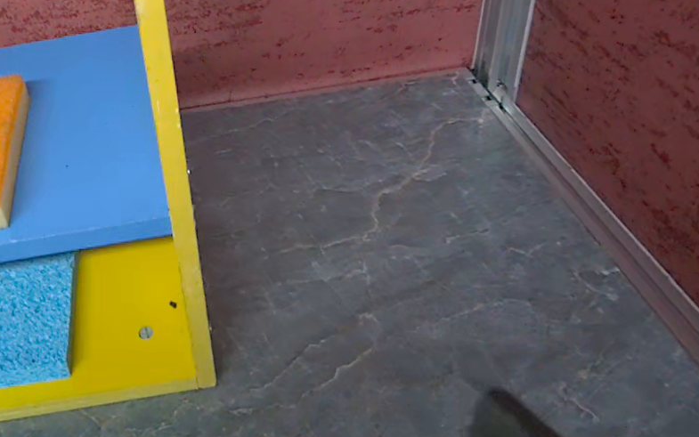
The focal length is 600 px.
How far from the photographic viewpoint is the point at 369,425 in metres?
0.398

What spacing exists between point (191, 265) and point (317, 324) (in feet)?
0.449

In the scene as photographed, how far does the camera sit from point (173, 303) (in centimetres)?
42.1

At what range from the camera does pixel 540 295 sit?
47.2cm

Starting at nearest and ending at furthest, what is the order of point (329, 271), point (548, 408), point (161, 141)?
point (161, 141), point (548, 408), point (329, 271)

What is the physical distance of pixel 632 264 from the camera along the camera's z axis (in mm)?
508

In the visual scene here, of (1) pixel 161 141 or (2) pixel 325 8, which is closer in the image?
(1) pixel 161 141

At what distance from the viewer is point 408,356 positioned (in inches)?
16.98

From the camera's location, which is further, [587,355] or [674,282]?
[674,282]

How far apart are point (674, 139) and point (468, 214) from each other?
146mm

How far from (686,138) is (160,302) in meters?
0.382

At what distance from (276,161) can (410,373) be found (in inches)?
8.03

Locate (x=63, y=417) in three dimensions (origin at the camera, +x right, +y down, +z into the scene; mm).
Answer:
(-179, 119, 373)

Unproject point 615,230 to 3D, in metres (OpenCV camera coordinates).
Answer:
(0.204, 0.001, 0.591)

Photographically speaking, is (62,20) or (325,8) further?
(325,8)

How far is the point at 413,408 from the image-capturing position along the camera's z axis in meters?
0.409

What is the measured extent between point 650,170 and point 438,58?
0.723 feet

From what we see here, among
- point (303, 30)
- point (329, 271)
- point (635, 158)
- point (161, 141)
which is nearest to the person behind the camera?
point (161, 141)

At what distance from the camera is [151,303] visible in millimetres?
419

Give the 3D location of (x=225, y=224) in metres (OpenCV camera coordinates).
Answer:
(-0.101, 0.005, 0.489)

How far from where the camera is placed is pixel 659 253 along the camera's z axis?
56.3 cm

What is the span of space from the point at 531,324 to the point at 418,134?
0.612 ft

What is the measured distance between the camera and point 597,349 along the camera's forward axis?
1.470 ft
